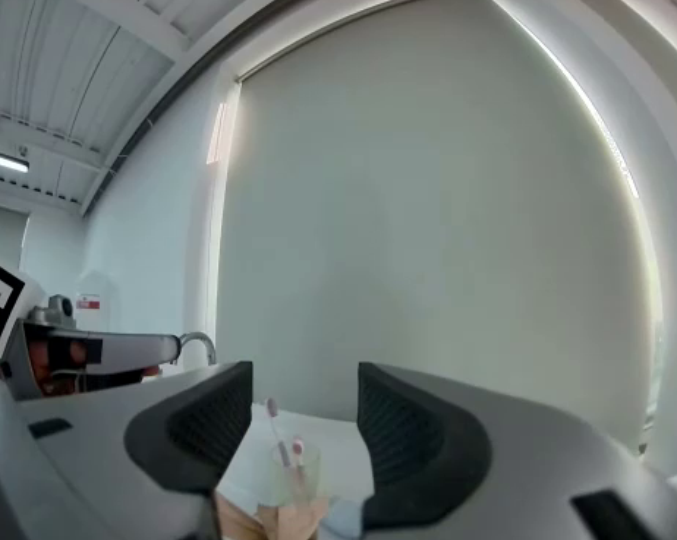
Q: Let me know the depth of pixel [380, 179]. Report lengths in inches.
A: About 27.9 inches
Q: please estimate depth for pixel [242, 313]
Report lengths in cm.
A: About 85.1 centimeters
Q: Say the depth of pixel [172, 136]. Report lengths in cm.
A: About 112.2 centimeters
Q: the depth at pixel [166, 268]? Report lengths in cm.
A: About 91.7 centimeters
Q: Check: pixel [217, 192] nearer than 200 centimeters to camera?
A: Yes
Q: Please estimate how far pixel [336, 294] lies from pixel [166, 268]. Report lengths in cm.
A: About 88.4 centimeters
